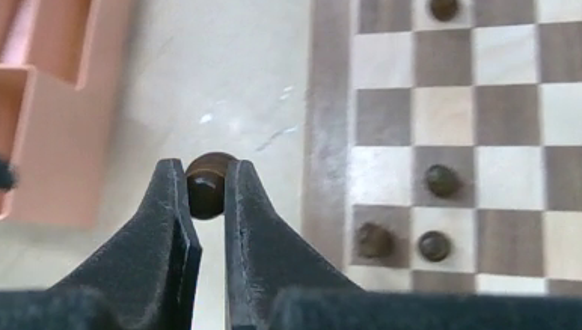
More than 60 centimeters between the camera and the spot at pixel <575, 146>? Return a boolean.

false

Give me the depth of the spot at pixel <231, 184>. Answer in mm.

Roughly 122 millimeters.

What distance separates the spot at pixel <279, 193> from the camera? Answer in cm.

I'd estimate 38.3 centimeters.

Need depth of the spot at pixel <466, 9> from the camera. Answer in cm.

Around 34.4 centimeters.

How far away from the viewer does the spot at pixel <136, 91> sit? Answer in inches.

Around 16.5 inches.

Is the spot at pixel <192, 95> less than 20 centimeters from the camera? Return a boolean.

false

